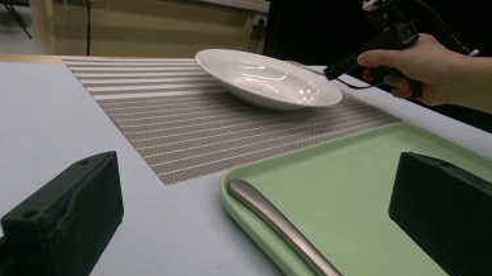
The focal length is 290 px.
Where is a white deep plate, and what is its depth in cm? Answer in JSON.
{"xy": [269, 79], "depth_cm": 47.4}
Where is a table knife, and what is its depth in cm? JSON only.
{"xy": [296, 243], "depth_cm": 17.9}
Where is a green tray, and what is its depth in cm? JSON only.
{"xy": [355, 192], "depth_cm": 25.6}
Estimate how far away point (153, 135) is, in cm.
26.8
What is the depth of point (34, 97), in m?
0.279
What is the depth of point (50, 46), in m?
1.373
